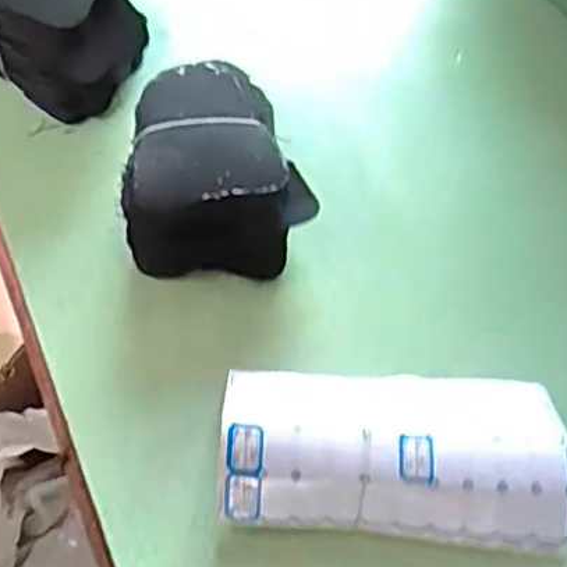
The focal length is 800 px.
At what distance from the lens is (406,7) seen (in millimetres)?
1170

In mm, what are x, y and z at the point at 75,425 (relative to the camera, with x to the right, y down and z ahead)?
(-130, 89, 497)

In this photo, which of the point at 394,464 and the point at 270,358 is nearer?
the point at 394,464

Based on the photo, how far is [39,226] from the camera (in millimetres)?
585

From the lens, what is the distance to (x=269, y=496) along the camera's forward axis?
1.504 feet

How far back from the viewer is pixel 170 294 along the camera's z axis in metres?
0.56

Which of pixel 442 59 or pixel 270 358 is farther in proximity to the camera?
pixel 442 59

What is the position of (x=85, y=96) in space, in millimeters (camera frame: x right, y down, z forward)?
(-158, -149, 635)

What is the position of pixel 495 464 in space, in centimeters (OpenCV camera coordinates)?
(12.0, 10.2, 45.9)

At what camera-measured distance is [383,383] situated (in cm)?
50.9

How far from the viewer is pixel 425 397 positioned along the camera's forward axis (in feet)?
1.63

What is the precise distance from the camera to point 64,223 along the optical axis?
0.58 metres

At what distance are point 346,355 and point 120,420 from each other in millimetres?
161

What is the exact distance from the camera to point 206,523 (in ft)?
1.51

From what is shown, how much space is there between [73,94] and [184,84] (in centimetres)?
11.0

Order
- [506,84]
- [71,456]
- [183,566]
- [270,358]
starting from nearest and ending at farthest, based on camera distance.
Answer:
[183,566] → [71,456] → [270,358] → [506,84]

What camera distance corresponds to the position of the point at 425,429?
473 millimetres

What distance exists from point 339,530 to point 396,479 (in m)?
0.04

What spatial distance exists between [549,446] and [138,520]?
24.1 centimetres

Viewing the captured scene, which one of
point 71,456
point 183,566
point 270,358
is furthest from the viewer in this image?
point 270,358

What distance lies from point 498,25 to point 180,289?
433 mm

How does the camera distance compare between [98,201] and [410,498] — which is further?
[98,201]

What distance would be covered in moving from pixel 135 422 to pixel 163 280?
0.352 ft
